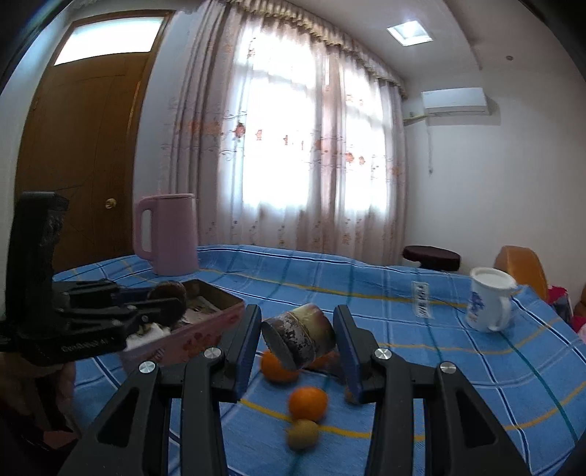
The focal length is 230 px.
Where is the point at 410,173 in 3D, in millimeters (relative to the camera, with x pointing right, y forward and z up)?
(1353, 2299, 937)

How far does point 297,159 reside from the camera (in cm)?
145.0

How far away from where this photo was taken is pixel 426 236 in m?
2.257

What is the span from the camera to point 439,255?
1753 millimetres

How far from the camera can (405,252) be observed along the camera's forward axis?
6.496ft

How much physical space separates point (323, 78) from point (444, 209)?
1.806 metres

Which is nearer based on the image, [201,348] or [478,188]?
[201,348]

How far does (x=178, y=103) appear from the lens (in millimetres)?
870

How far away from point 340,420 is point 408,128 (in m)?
2.945

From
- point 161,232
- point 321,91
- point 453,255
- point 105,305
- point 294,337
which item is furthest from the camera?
point 453,255

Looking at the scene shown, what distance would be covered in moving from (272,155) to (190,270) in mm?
1019

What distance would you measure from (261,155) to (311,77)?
81.5 centimetres

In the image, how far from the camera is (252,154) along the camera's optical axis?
1238 millimetres

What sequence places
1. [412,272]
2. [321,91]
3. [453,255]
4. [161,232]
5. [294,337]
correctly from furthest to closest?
[453,255] → [321,91] → [161,232] → [412,272] → [294,337]

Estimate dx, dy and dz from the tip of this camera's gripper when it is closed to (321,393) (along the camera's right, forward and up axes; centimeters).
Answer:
(2.2, 4.6, -9.2)

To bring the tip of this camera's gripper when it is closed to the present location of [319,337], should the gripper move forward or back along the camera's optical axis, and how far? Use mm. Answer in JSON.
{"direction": "back", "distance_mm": 20}

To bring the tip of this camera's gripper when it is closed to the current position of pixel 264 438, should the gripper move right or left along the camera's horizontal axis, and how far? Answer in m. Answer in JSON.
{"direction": "left", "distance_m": 0.028}

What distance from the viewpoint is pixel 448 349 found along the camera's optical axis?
0.831 ft

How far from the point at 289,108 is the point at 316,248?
1.019 m

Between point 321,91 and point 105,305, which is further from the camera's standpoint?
point 321,91

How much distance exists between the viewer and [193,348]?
24.0cm

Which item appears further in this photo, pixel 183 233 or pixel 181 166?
pixel 181 166

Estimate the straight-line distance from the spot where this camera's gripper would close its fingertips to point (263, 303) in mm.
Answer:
300

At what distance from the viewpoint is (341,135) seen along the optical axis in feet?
5.225

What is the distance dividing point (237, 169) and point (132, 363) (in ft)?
3.930

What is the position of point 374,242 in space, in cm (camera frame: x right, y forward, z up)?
(78.2, 213.8, 9.6)

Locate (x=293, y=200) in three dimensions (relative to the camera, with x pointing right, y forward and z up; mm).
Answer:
(-16, 1508, 353)
